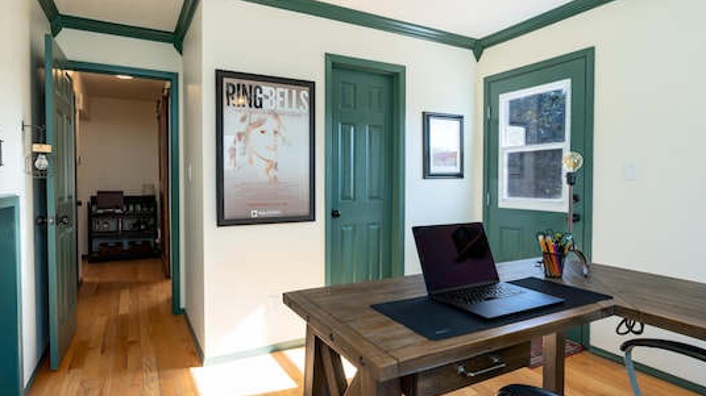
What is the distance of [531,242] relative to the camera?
10.9ft

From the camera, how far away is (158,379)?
2.40 m

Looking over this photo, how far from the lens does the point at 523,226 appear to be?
3385 millimetres

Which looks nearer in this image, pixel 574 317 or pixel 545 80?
pixel 574 317

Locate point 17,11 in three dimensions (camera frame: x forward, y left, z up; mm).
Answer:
(2064, 1873, 1044)

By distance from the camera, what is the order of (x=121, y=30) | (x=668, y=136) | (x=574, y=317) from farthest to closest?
(x=121, y=30), (x=668, y=136), (x=574, y=317)

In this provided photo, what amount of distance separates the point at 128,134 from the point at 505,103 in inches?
225

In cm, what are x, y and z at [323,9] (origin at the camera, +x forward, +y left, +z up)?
(288, 23, 140)

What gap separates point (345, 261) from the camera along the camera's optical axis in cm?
322

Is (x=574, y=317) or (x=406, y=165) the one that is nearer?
(x=574, y=317)

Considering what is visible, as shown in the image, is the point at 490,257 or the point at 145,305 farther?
the point at 145,305

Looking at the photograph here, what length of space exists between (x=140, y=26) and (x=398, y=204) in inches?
104

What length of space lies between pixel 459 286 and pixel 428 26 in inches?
102

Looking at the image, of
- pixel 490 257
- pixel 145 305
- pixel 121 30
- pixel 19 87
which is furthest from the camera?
pixel 145 305

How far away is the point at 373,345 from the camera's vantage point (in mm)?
1033

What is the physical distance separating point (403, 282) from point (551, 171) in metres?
2.09

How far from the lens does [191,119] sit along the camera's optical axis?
297cm

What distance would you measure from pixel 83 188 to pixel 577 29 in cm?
673

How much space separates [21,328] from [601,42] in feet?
13.3

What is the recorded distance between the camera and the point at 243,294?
268cm

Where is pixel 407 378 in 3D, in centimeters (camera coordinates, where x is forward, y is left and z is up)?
(113, -15, -51)

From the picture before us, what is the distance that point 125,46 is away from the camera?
3164mm

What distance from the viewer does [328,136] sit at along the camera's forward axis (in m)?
2.96
